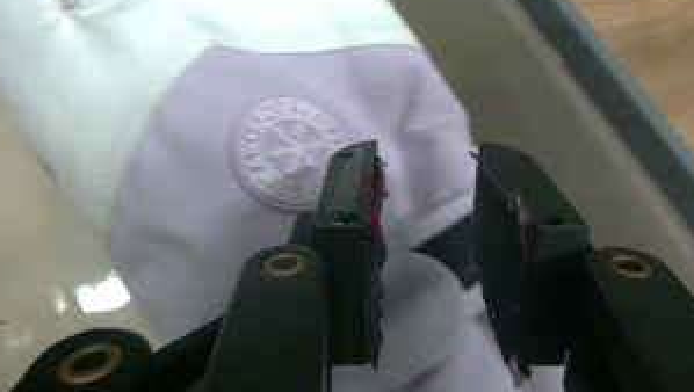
[INFO] estimated depth of the white glove near (177,40): 110 millimeters.
[INFO] real distance the white glove near (177,40) to the spot at (595,93): 104 millimeters.
[INFO] depth order the spot at (140,221) vs the spot at (12,105) - farther: The spot at (12,105).
[INFO] the spot at (175,91) depth (from camera): 106 millimeters.
[INFO] the spot at (595,93) distance from lens: 128 millimeters.
[INFO] measured depth of the spot at (572,121): 139 millimeters.
